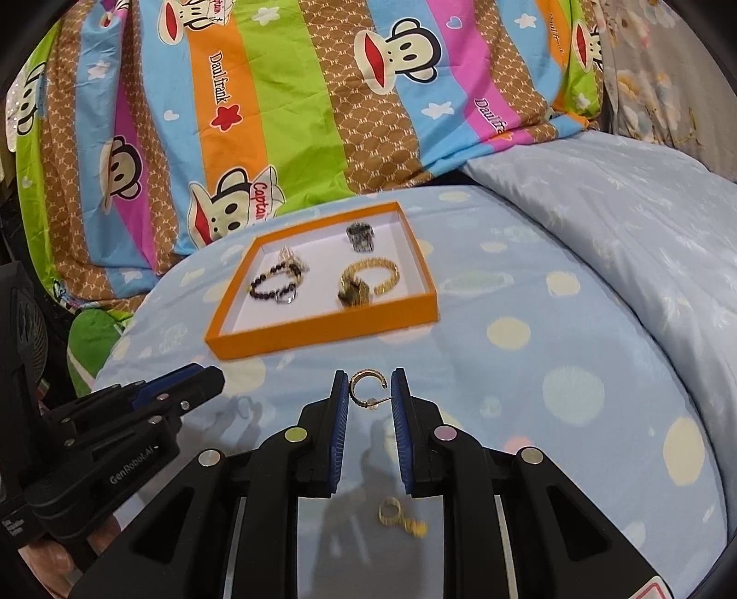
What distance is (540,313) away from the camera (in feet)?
0.674

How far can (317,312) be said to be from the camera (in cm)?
27.3

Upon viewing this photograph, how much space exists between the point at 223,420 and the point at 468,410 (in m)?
0.186

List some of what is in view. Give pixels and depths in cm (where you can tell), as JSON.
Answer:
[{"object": "pale blue quilt", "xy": [621, 221]}, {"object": "striped monkey-print pillow", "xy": [322, 92], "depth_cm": 43.9}]

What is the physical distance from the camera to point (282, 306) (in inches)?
11.50

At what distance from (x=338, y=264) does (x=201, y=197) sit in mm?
362

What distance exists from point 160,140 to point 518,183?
702 mm

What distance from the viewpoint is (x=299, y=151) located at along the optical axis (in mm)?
466

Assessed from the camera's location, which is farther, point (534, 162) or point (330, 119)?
point (330, 119)

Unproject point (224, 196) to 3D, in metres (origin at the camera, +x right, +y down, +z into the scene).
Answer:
(-0.286, -0.223, 0.474)

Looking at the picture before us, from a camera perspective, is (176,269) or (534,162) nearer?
(534,162)

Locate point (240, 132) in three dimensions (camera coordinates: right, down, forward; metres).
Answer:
(-0.260, -0.357, 0.448)

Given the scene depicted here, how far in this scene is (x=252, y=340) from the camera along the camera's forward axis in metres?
0.227

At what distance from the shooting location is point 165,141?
0.409 metres

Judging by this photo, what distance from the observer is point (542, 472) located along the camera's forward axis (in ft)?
0.186

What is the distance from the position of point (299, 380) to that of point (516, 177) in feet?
1.278

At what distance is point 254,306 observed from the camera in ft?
0.992

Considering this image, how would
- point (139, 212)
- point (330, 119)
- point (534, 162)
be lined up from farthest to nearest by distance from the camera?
point (139, 212) → point (330, 119) → point (534, 162)
